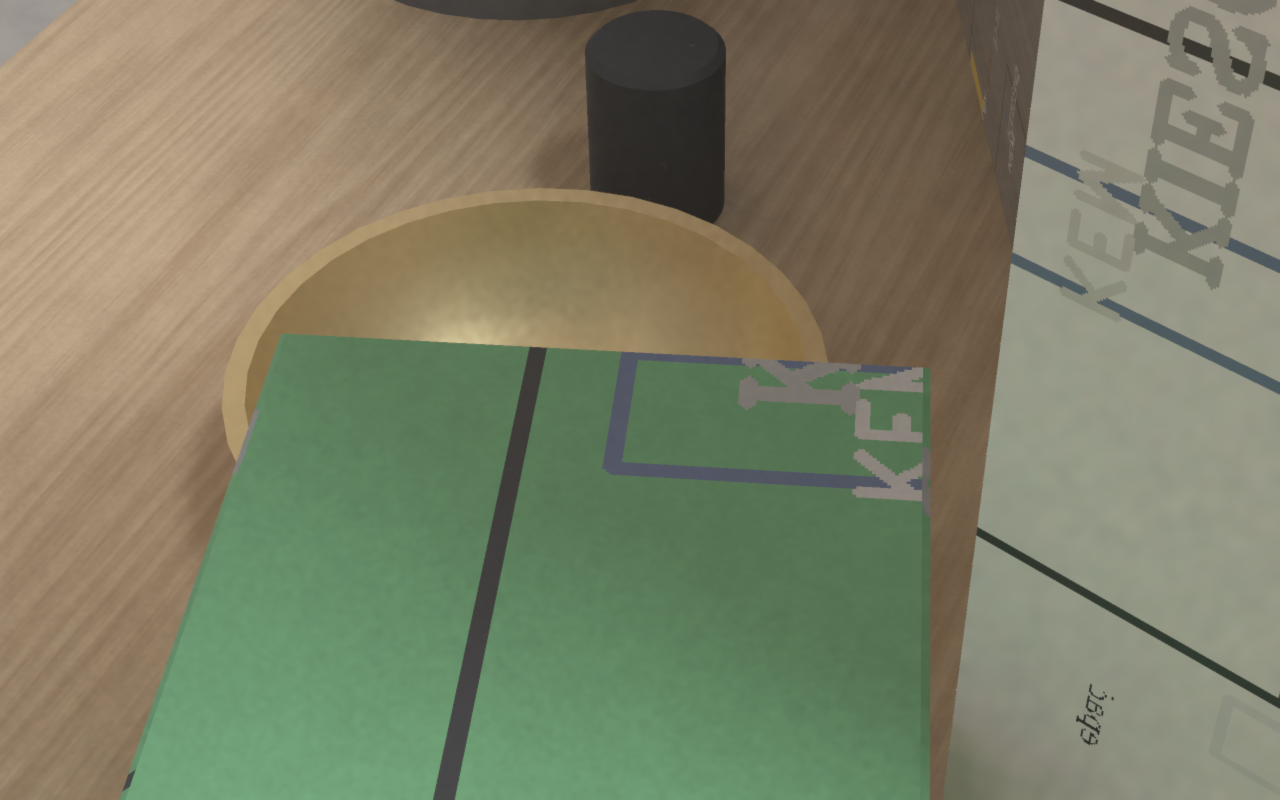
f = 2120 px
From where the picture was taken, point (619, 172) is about 13.2 inches away.
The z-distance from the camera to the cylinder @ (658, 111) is 12.8 inches.
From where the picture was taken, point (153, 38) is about 15.4 inches away.
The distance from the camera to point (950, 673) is 10.9 inches.
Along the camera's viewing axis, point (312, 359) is 8.1 inches out.
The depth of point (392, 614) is 7.2 inches.
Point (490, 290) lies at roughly 12.4 inches from the camera.
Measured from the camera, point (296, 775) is 6.7 inches away.
